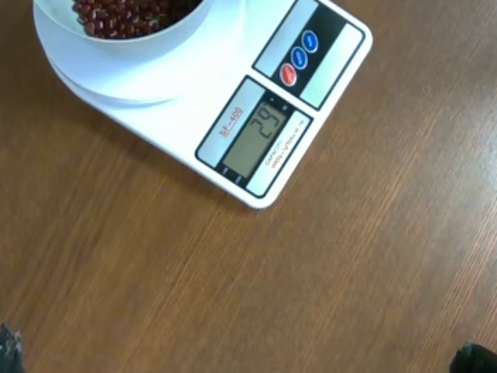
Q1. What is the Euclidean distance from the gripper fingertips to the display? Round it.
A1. 24 cm

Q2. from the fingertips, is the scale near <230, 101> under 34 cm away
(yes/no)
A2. yes

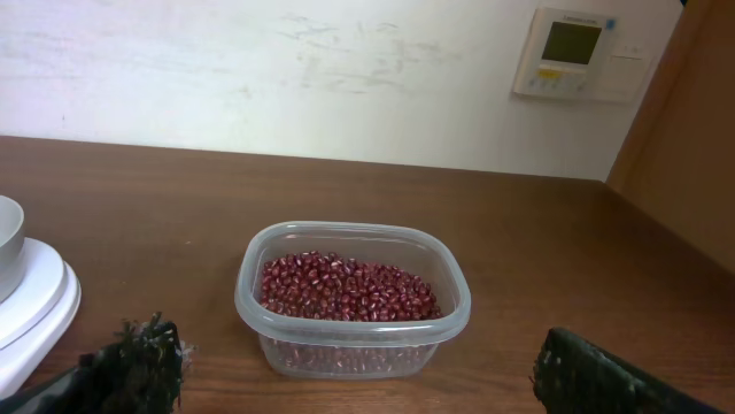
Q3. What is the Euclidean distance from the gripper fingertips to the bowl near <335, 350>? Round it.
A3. 16 cm

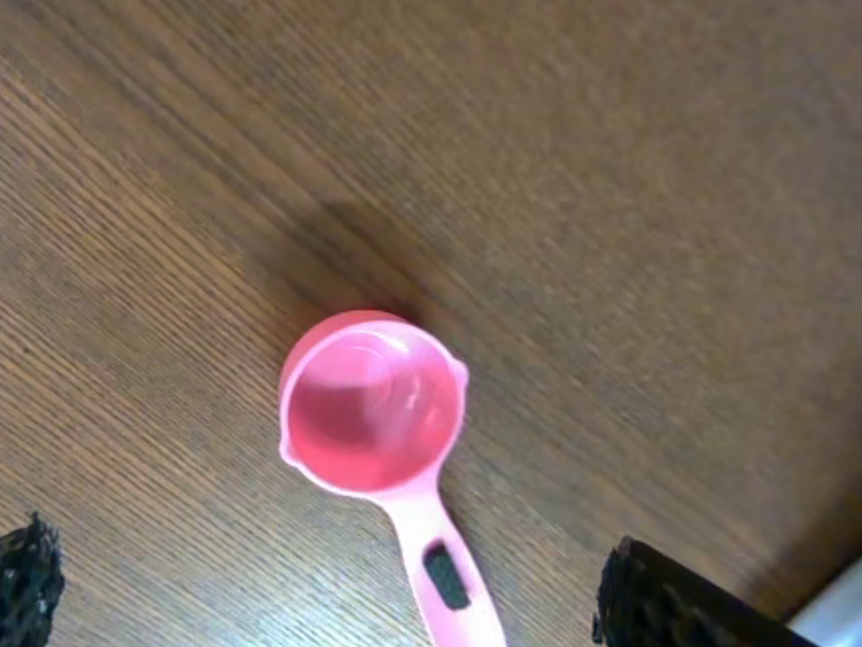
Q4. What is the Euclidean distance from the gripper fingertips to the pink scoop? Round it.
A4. 9 cm

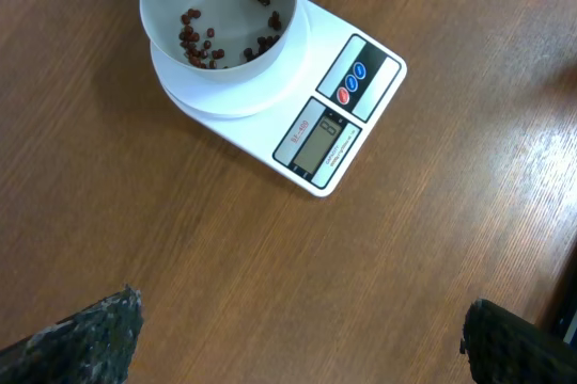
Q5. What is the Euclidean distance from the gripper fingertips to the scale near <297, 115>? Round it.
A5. 24 cm

